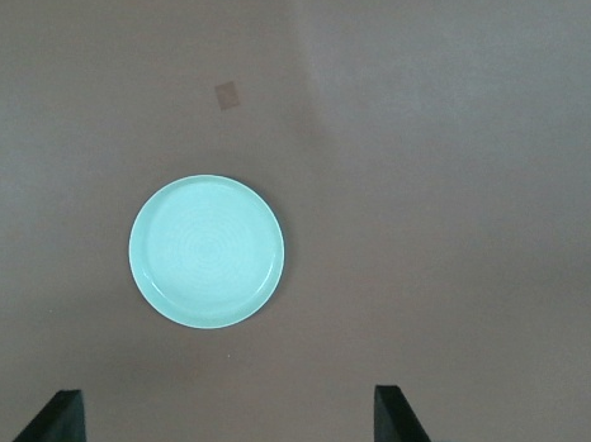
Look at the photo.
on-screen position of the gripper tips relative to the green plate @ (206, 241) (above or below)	Below
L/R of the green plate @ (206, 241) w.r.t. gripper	Left
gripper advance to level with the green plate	17.2 inches
